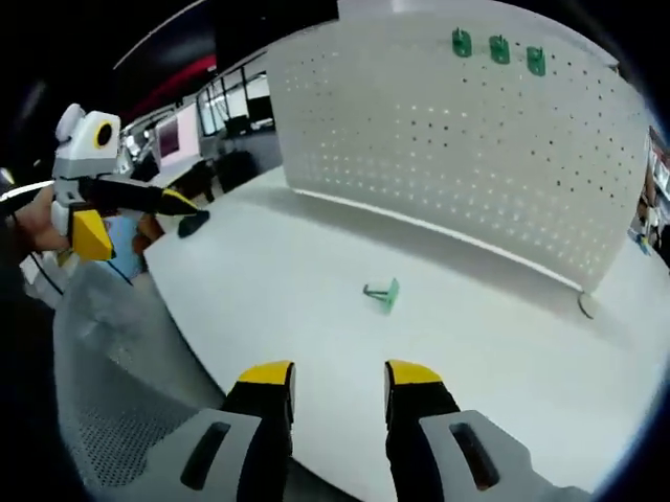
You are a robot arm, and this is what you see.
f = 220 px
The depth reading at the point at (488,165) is 24.0 centimeters.
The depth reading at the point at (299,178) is 49.7 centimeters.
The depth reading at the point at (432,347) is 20.9 centimeters.
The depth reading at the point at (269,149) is 212.4 centimeters.
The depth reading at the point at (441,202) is 32.6 centimeters.
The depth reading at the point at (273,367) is 9.1 centimeters.
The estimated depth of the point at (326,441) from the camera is 14.8 centimeters.
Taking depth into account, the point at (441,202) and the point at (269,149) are 230.5 centimeters apart.
